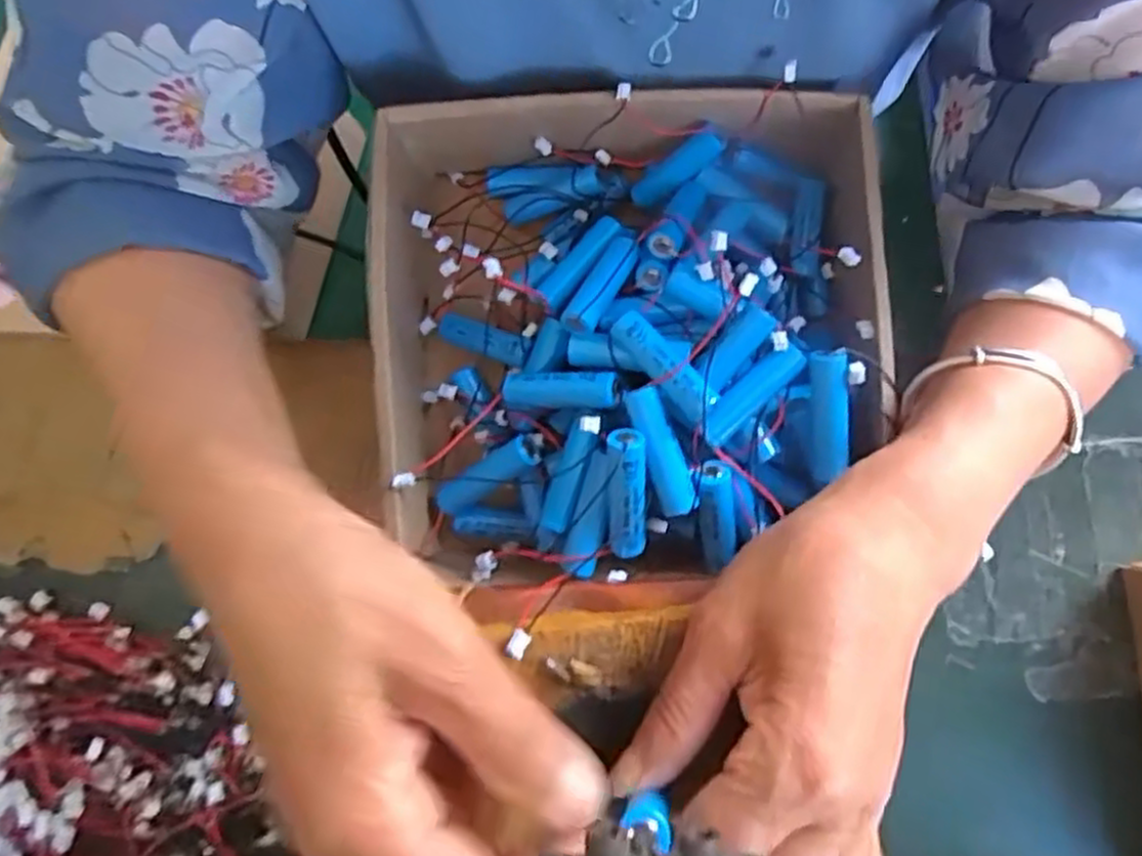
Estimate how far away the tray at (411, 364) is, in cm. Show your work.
Edge pixels: (370, 331), (893, 331)
Actual size ≈ 22.2 cm
Size in the image = 893 − 370 = 523 px
Focal length ≈ 770 px
Depth = focal length × actual size ÷ size in the image = 770 × 22.2 ÷ 523 = 32.7 cm
